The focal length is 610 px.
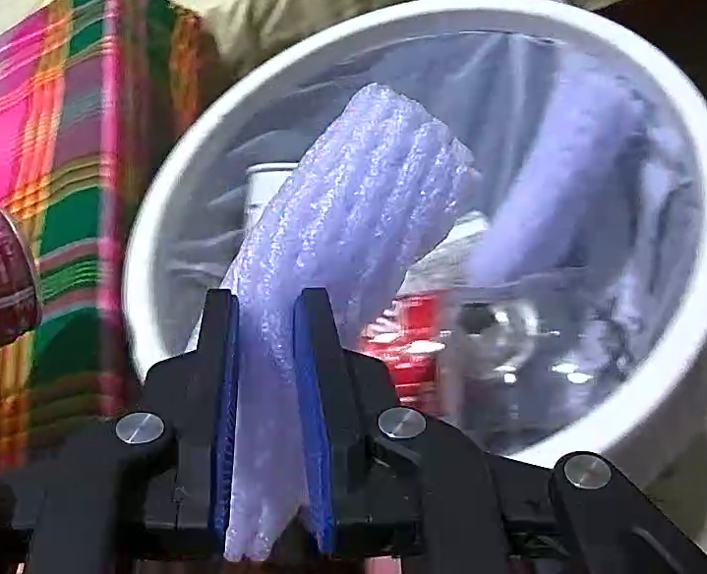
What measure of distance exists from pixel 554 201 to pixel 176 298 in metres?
0.165

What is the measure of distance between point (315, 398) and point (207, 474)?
0.022 metres

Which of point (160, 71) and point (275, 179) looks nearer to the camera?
point (275, 179)

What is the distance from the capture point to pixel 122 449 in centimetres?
7.5

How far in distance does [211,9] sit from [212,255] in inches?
14.19

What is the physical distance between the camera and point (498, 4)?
264mm

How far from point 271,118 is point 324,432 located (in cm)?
24.3

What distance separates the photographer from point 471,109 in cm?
30.3

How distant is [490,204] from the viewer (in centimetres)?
33.2

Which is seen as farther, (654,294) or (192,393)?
(654,294)

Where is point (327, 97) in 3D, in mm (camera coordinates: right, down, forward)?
(-12, -98, 306)

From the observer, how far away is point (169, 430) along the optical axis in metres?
0.079

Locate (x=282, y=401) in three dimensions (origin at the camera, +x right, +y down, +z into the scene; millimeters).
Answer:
(-14, 24, 126)

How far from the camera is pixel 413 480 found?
0.077m

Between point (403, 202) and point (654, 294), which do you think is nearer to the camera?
point (403, 202)

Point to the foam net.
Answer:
[350, 216]

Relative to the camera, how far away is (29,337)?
0.246m

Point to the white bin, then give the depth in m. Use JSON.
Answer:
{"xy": [699, 138], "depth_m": 0.191}

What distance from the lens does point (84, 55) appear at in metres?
0.375
